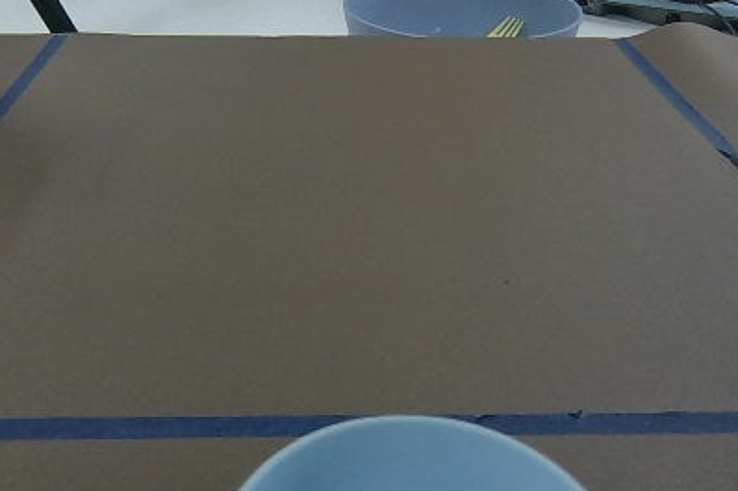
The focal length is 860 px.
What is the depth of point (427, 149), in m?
0.46
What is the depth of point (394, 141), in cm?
46.4
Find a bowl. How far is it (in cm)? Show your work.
Pixel: (442, 6)
Edges: (343, 5), (575, 5)
Span in the image = 575 − 343 = 232 px
Physical span ≈ 19.7 cm
Depth = focal length × physical span ÷ span in the image = 860 × 19.7 ÷ 232 = 73.0 cm
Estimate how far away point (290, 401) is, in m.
0.29
